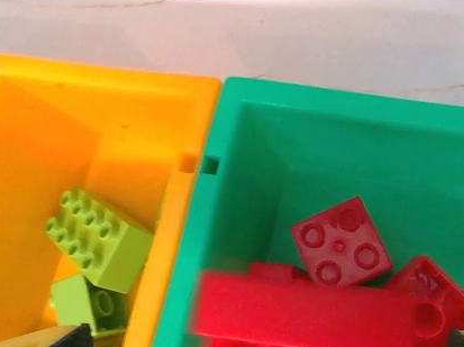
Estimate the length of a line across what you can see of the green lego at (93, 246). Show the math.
Physical size ~ 3.0 cm
Opposite edges: (81, 268), (114, 211)
Size in pixels = sqrt((114 - 81)**2 + (268 - 211)**2) = 66 px
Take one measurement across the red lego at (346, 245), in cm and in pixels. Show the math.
Physical size ~ 3.0 cm
Opposite edges: (305, 264), (376, 232)
Size in pixels = sqrt((376 - 305)**2 + (264 - 232)**2) = 78 px
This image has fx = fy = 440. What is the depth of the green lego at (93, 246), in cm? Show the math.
Distance = focal length * physical size / size in pixels = 440 * 3.0 / 66 = 20.0 cm
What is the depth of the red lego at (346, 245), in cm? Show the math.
Distance = focal length * physical size / size in pixels = 440 * 3.0 / 78 = 16.9 cm
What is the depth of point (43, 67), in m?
0.19
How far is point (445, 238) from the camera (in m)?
0.20
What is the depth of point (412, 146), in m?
0.15
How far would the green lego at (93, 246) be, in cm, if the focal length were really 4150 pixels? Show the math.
Distance = focal length * physical size / size in pixels = 4150 * 3.0 / 66 = 188.6 cm
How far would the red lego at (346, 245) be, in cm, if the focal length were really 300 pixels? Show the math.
Distance = focal length * physical size / size in pixels = 300 * 3.0 / 78 = 11.5 cm
